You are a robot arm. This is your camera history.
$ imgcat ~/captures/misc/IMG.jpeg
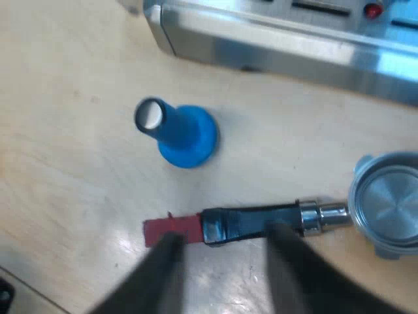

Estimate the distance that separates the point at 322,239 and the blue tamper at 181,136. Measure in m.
around 0.121 metres
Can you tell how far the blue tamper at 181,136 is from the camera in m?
around 0.282 metres
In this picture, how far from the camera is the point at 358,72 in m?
around 0.240 metres
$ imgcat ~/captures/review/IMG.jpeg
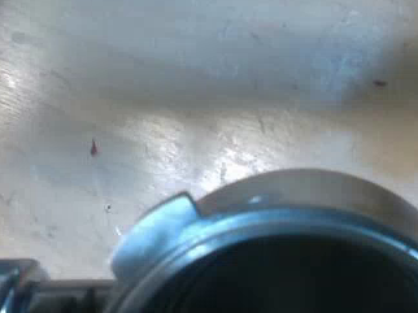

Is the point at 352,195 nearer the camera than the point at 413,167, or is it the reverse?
the point at 352,195
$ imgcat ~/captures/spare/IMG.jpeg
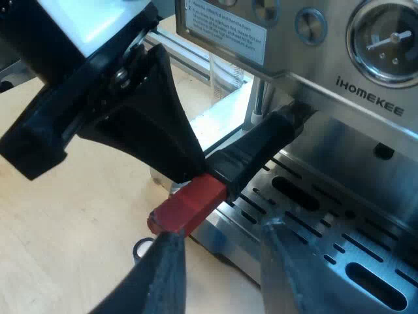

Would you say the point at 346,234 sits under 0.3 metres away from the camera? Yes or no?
no
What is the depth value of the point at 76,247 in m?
around 0.429 metres
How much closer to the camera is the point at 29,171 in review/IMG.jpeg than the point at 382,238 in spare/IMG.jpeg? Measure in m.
0.084 metres
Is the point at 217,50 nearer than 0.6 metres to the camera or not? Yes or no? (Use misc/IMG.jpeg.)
yes
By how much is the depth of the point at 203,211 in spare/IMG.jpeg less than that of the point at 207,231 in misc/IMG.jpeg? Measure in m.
0.046 metres
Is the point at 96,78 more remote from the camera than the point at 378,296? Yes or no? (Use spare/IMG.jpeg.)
no
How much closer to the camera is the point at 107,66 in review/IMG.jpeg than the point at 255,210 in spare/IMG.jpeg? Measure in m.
0.122 metres
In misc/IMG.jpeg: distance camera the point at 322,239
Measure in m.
around 0.276 metres
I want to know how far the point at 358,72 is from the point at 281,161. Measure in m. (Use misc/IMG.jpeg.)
around 0.084 metres
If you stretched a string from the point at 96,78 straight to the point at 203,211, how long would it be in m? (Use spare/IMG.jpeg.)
around 0.096 metres
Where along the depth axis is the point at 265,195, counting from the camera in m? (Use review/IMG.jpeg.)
around 0.106 metres
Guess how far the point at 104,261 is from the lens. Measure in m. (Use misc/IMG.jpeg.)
around 0.333 metres
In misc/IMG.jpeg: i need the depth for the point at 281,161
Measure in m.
around 0.294 metres
